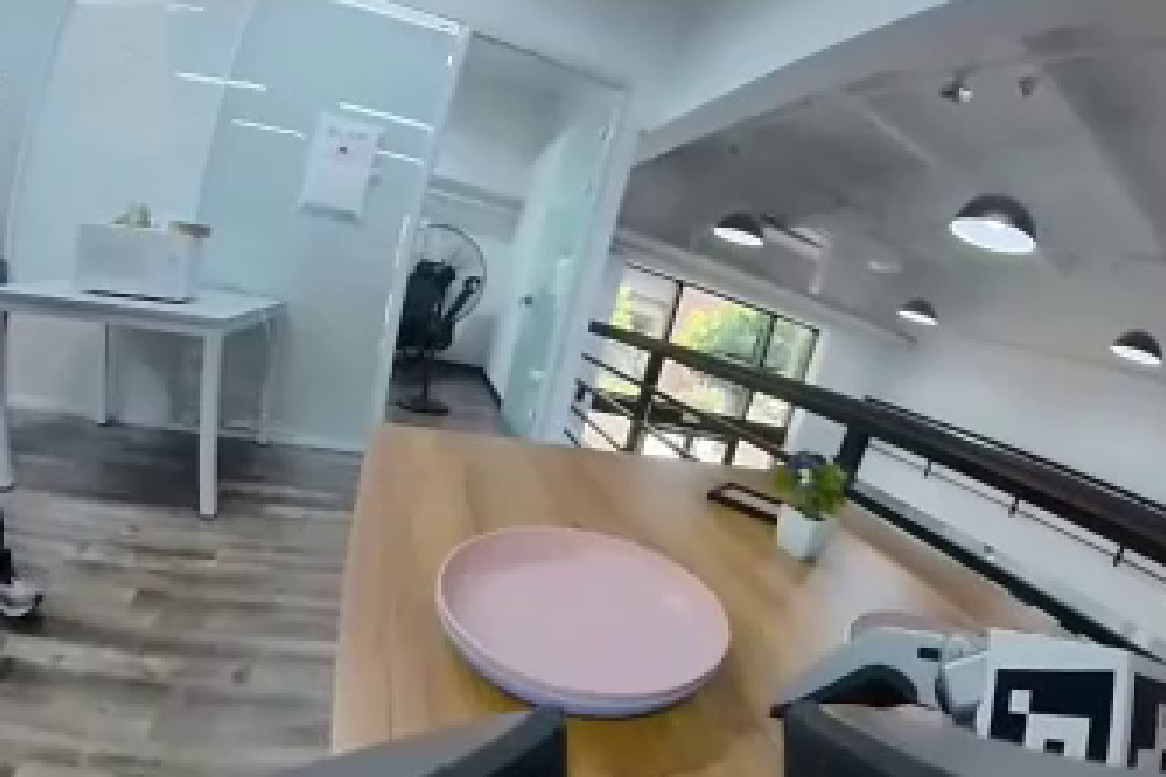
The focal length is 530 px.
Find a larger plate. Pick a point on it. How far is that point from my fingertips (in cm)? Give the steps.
Where the fingertips would meet: at (701, 702), depth ≈ 11.0 cm
Larger plate: at (586, 617), depth ≈ 46.0 cm
Forward = object depth - fingertip depth = 46.0 - 11.0 = 35.0 cm
Right of the fingertips ≈ -7.9 cm
Down from the fingertips ≈ 8.8 cm
Straight-line distance = √(forward² + right² + down²) = √(35.0² + (-7.9)² + 8.8²) = 36.9 cm
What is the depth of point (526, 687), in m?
0.324
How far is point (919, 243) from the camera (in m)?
5.473
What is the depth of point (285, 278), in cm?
215.3
